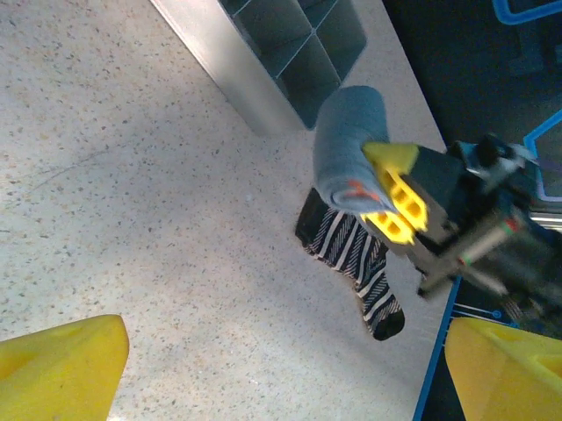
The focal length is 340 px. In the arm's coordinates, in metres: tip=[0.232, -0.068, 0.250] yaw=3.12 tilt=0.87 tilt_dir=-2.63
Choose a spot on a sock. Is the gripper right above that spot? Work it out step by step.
Sock: at (332, 236)
Where the gripper would land: (66, 238)
Gap right in the image ≈ 0.325 m
Gap up in the image ≈ -0.030 m
Image right, in the arm's axes = (cos(yaw), sin(yaw)) = (cos(3.12), sin(3.12)) = (-1.000, 0.022)
Image up, in the arm's axes = (-sin(yaw), cos(yaw)) = (-0.022, -1.000)
Move = gap right × image right + gap up × image up = 0.325 × (-1.000, 0.022) + (-0.030) × (-0.022, -1.000) = (-0.324, 0.037) m
Target = tip + move = (0.232, -0.068) + (-0.324, 0.037) = (-0.092, -0.031) m
Distance to move = √((-0.324)² + 0.037²) = 0.326 m
Lined up (within 0.02 m)? 0.326 ≥ 0.02, so no
